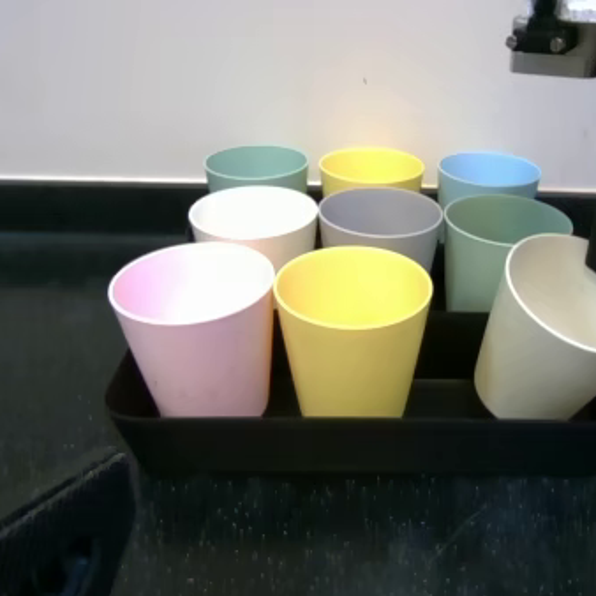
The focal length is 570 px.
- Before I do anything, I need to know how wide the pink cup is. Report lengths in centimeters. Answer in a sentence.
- To grasp the pink cup, the gripper must open about 6.5 cm.
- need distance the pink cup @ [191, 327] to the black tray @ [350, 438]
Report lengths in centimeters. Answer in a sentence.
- distance from the pink cup to the black tray is roughly 8.8 cm
